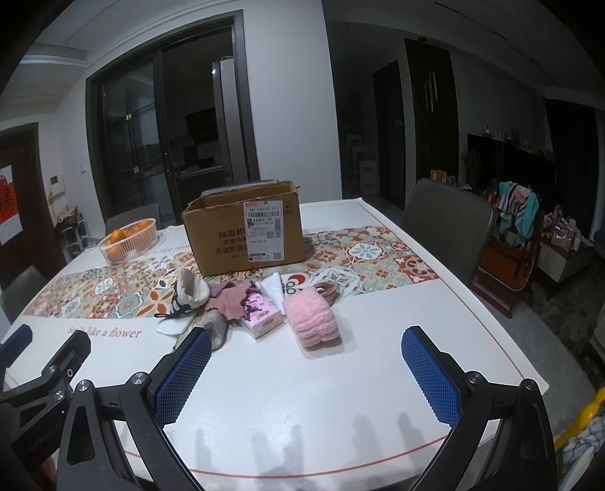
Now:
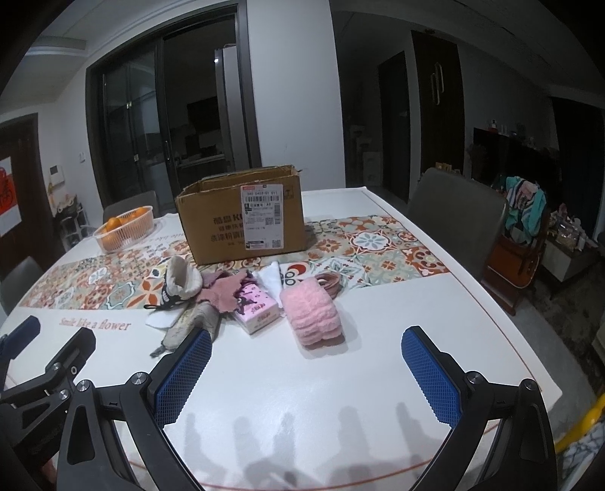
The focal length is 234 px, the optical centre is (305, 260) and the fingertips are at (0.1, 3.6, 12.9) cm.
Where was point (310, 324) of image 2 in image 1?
[310, 327]
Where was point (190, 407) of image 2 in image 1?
[194, 409]
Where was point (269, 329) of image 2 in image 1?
[273, 334]
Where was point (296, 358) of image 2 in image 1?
[297, 360]
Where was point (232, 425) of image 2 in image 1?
[235, 427]
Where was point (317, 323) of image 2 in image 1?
[316, 326]
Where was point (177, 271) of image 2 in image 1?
[186, 282]
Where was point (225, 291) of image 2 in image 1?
[231, 300]
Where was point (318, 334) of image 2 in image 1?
[317, 336]
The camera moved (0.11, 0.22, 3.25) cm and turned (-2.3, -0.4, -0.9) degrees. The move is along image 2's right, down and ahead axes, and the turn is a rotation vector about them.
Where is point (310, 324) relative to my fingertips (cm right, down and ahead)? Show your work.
Same point in image 1: (310, 327)
Lens distortion: small
Without the rotation = (310, 327) rotated by (2.3, 0.4, 0.9) degrees = (311, 317)
Parallax in y = 317 - 324 = -7 px, too small to triangulate
Estimated depth ≈ 24.0 cm
Right of the camera = (x - centre x) × depth / focal length = (310 - 305) × 24.0 / 234 = 0.5 cm
Down from the camera = (y - centre y) × depth / focal length = (324 - 260) × 24.0 / 234 = 6.6 cm
From the fingertips = (right, down, depth) - fingertips = (0.5, 6.6, 24.0) - (0.1, 3.6, 12.9) = (0.4, 3.0, 11.1) cm
Would closing now pinch that exact spot? no
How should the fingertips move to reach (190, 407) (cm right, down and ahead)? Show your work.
Same point in image 1: (194, 409)
Lens distortion: too large to triangulate
Estimated depth ≈ 19.2 cm
Right of the camera ≈ -12.4 cm
Down from the camera ≈ 15.9 cm
From the fingertips = (right, down, depth) - fingertips = (-12.4, 15.9, 19.2) - (0.1, 3.6, 12.9) = (-12.5, 12.3, 6.3) cm
Would closing now pinch that exact spot? no
